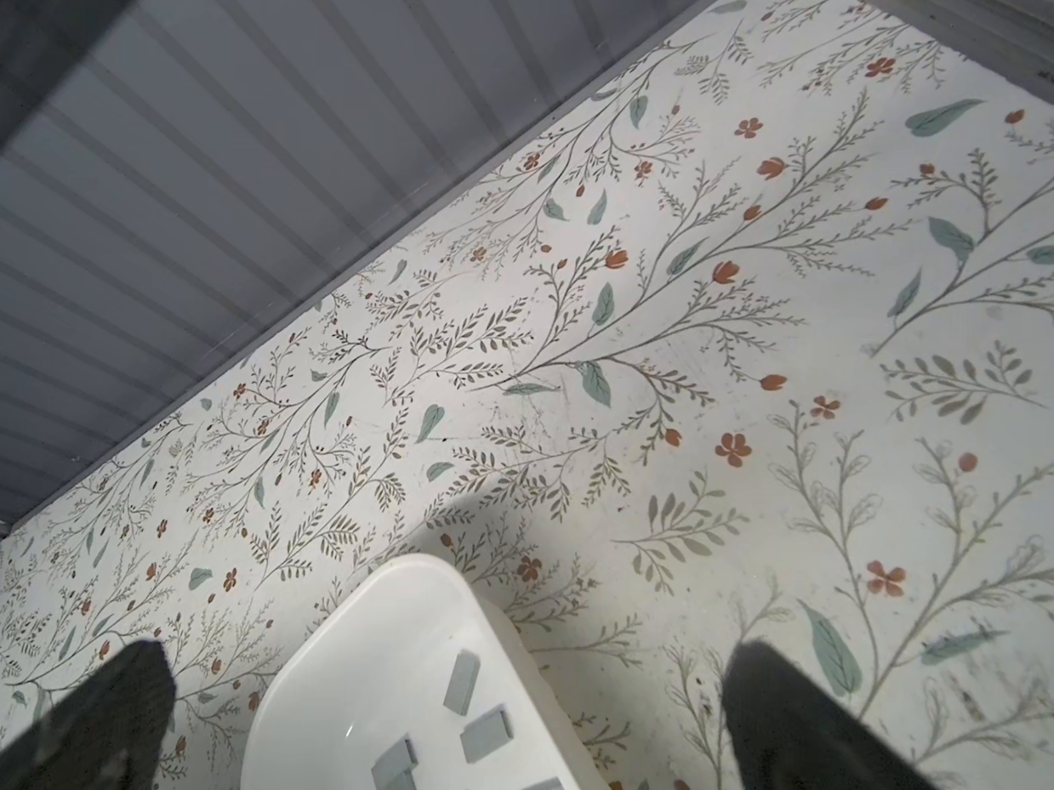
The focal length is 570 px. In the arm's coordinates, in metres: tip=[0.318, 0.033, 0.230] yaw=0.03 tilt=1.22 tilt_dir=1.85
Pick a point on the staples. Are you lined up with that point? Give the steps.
Staples: pixel (484, 733)
Where the gripper would land if lowered vertically: (740, 766)
Offset right in the picture ≈ -0.120 m
Offset up in the picture ≈ 0.020 m
Picture right, in the arm's axes = (cos(yaw), sin(yaw)) = (cos(0.03), sin(0.03)) = (1.000, 0.030)
Picture up, in the arm's axes = (-sin(yaw), cos(yaw)) = (-0.030, 1.000)
Move = offset right * picture right + offset up * picture up = -0.120 * (1.000, 0.030) + 0.020 * (-0.030, 1.000) = (-0.121, 0.016) m
Target = tip + move = (0.318, 0.033) + (-0.121, 0.016) = (0.197, 0.049) m
Distance to move = sqrt((-0.121)^2 + 0.016^2) = 0.122 m
Lined up (within 0.02 m)? 0.122 >= 0.02, so no
